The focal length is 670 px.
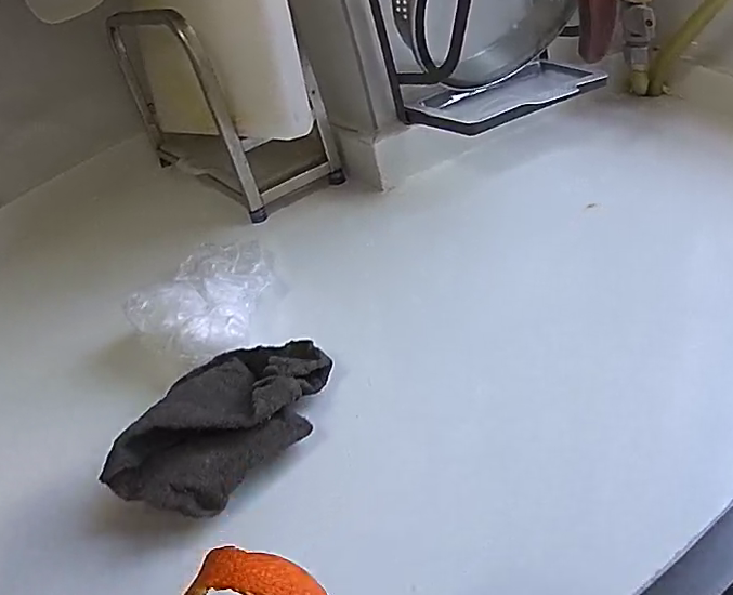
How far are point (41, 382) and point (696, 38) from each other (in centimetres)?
60.8

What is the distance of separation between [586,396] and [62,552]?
0.838ft

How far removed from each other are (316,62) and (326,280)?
18.8cm

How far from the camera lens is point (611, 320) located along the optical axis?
33.3cm

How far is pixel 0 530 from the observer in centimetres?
28.8

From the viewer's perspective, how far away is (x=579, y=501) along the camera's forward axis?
0.812 feet

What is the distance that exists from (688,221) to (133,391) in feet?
1.181

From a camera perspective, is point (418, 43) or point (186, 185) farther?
point (186, 185)

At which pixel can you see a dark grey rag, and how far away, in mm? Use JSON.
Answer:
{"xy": [224, 430], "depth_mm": 279}

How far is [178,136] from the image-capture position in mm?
613

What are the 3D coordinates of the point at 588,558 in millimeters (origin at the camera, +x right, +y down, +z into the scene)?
(86, 93, 226)

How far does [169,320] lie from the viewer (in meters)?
0.344

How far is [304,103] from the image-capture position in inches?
15.21

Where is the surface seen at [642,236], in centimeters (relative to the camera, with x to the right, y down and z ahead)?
(17.1, -4.6, 39.2)

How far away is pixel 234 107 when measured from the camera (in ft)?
1.414

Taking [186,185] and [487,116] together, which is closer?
[487,116]

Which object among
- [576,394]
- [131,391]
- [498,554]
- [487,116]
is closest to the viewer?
[498,554]

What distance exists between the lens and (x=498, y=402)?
29.9 centimetres

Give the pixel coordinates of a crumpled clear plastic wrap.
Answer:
[208,300]
